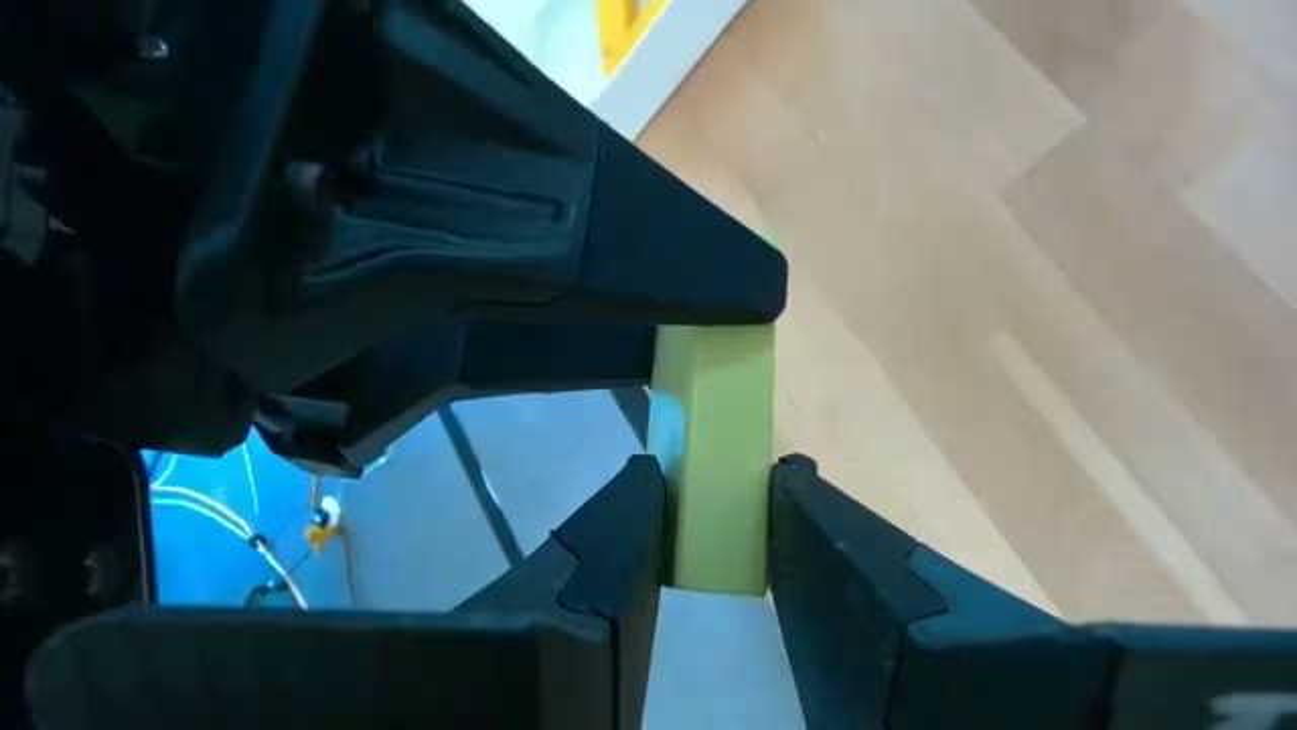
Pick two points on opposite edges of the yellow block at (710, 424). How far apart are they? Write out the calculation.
Real size ~ 4.1 cm
Edge pixels: (706, 591), (713, 328)
Apparent size = sqrt((713 - 706)**2 + (591 - 328)**2) = 263 px
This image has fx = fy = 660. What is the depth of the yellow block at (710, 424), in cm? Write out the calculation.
Distance from the camera = focal length * real size / apparent size = 660 * 4.1 / 263 = 10.3 cm
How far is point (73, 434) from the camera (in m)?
0.094
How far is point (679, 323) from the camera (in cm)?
10.5
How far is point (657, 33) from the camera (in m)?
0.397
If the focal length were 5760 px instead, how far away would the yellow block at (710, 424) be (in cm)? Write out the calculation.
Distance from the camera = focal length * real size / apparent size = 5760 * 4.1 / 263 = 89.8 cm
